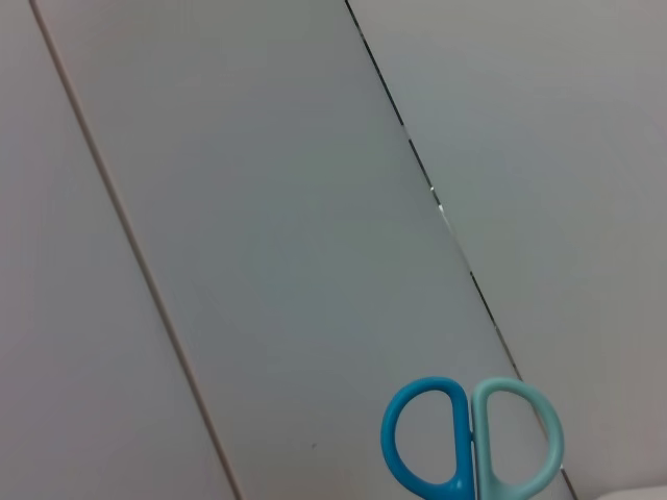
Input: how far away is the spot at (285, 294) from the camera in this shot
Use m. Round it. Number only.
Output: 0.52
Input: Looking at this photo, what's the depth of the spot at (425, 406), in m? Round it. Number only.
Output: 0.60
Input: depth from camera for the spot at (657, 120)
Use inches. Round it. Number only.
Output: 23
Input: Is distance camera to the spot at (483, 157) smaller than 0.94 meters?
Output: yep
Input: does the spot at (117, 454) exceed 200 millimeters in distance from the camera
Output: yep
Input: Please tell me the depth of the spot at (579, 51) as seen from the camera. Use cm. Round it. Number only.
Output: 62
